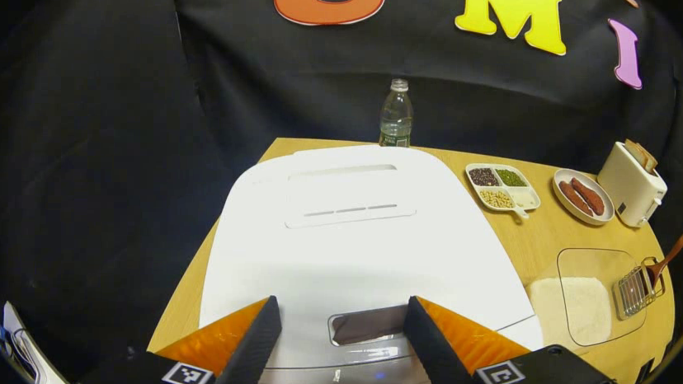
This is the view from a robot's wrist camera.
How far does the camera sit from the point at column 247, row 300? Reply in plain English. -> From the viewpoint of this photo, the point at column 247, row 300 is 0.140 meters away.
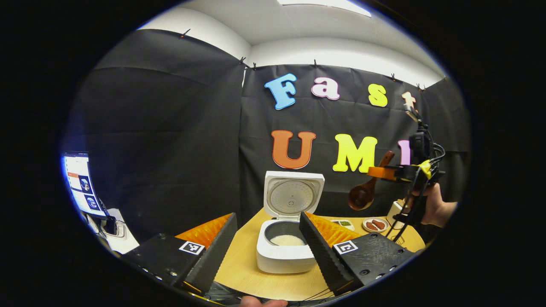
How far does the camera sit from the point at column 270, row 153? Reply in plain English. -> From the viewpoint of this photo, the point at column 270, row 153 is 0.925 meters away.
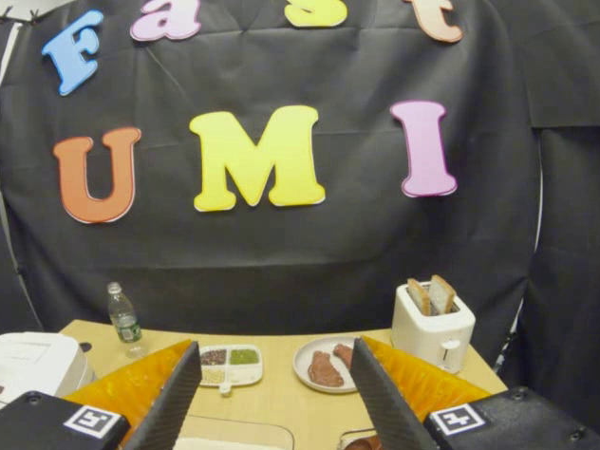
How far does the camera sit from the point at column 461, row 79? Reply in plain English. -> From the viewpoint of this photo, the point at column 461, row 79 is 0.759 meters away.
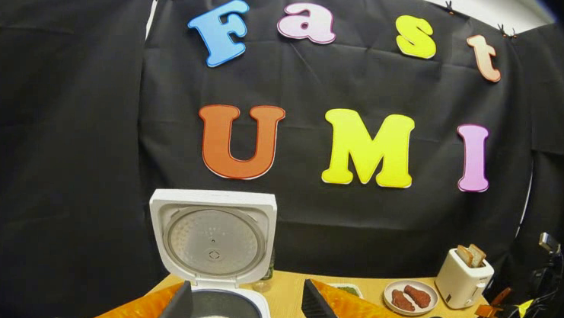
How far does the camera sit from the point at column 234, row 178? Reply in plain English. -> From the viewpoint of this photo, the point at column 234, row 178 is 0.801 meters away.
